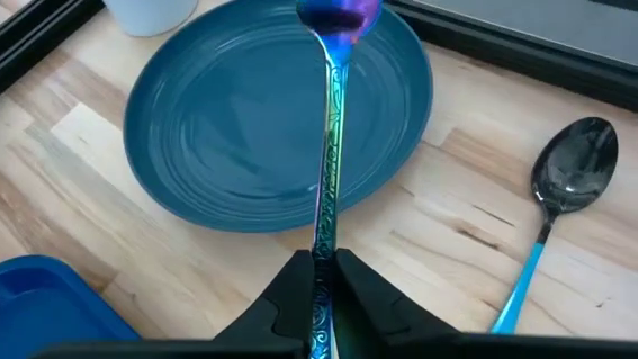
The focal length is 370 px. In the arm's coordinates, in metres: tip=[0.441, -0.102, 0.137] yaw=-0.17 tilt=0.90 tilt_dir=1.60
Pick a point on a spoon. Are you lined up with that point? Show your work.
Spoon: pixel (574, 168)
Where the gripper would land if it went straight down: (352, 341)
Error right in the image ≈ 0.150 m
Error up in the image ≈ 0.097 m
Image right, in the arm's axes = (cos(yaw), sin(yaw)) = (cos(-0.17), sin(-0.17)) = (0.986, -0.169)
Image up, in the arm's axes = (-sin(yaw), cos(yaw)) = (0.169, 0.986)
Move = error right · image right + error up · image up = 0.150 · (0.986, -0.169) + 0.097 · (0.169, 0.986) = (0.164, 0.070) m
Target = tip + move = (0.441, -0.102) + (0.164, 0.070) = (0.605, -0.032) m
Length of the move = √(0.164² + 0.070²) = 0.178 m
Lined up (within 0.02 m)? 0.178 ≥ 0.02, so no
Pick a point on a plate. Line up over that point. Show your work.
Plate: pixel (224, 128)
Where the gripper would land if it went straight down: (352, 341)
Error right in the image ≈ -0.095 m
Error up in the image ≈ 0.180 m
Image right, in the arm's axes = (cos(yaw), sin(yaw)) = (cos(-0.17), sin(-0.17)) = (0.986, -0.169)
Image up, in the arm's axes = (-sin(yaw), cos(yaw)) = (0.169, 0.986)
Move = error right · image right + error up · image up = -0.095 · (0.986, -0.169) + 0.180 · (0.169, 0.986) = (-0.063, 0.194) m
Target = tip + move = (0.441, -0.102) + (-0.063, 0.194) = (0.378, 0.092) m
Length of the move = √((-0.063)² + 0.194²) = 0.204 m
Lined up to begin with (within 0.02 m)? 0.204 ≥ 0.02, so no
